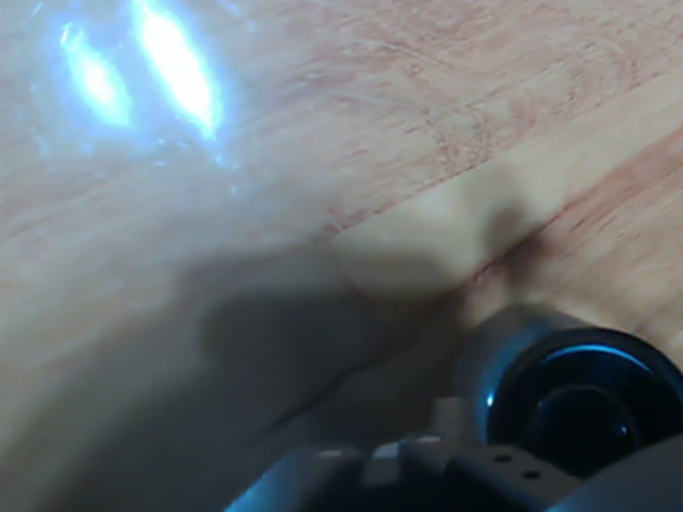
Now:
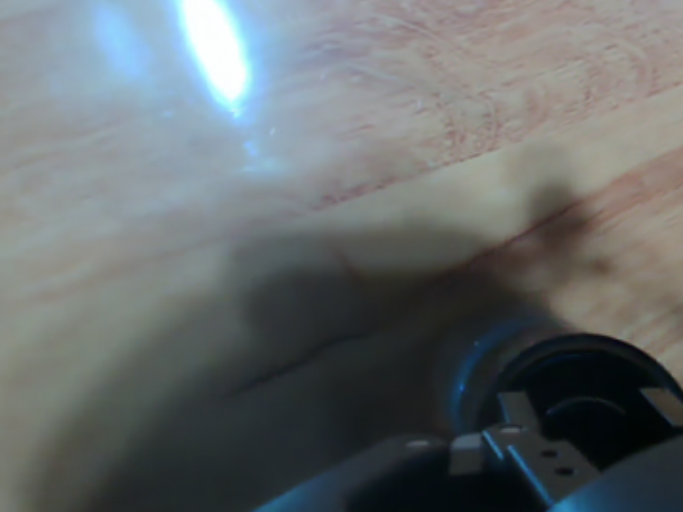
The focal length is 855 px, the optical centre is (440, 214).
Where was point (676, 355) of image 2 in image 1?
[682, 342]
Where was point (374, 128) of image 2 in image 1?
[368, 152]
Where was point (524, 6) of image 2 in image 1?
[501, 15]
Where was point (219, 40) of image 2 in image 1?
[203, 83]
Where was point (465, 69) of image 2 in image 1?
[450, 83]
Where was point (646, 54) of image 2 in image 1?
[623, 49]
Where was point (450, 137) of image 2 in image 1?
[443, 152]
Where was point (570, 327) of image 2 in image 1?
[580, 325]
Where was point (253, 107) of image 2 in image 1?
[242, 146]
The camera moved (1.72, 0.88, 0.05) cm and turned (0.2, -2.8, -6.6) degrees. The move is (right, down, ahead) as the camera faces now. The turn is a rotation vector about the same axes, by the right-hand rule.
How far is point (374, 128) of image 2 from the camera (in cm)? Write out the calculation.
Match in image 1: (368, 152)
Lens distortion: small
Corrected for the turn = (368, 152) rotated by (-0.2, 2.8, 6.6) degrees = (417, 150)
Parallax in x = 417 − 374 = 43 px
Pixels from centre = 417 − 440 = -23 px
Depth = (focal length × move right − pixels from centre × move ahead) ÷ parallax = (855 × 1.72 − (-23) × 0.05) ÷ 43 = (1470.6 − (-1.15)) ÷ 43 = 1471.75 ÷ 43 = 34.2 cm
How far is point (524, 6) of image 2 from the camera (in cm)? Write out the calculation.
Match in image 1: (501, 15)
Lens distortion: small
Corrected for the turn = (501, 15) rotated by (-0.2, 2.8, 6.6) degrees = (565, 28)
Parallax in x = 565 − 524 = 41 px
Pixels from centre = 565 − 440 = 125 px
Depth = (focal length × move right − pixels from centre × move ahead) ÷ parallax = (855 × 1.72 − 125 × 0.05) ÷ 41 = (1470.6 − 6.25) ÷ 41 = 1464.35 ÷ 41 = 35.7 cm
